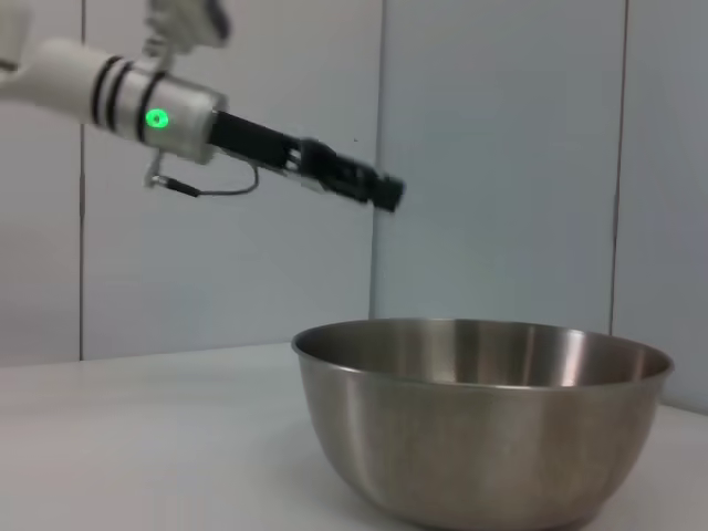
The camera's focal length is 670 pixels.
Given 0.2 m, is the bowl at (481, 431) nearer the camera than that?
no
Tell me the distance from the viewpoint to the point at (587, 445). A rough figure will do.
Somewhere near 0.33 m.
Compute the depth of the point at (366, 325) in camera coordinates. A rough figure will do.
It's roughly 0.50 m from the lens.
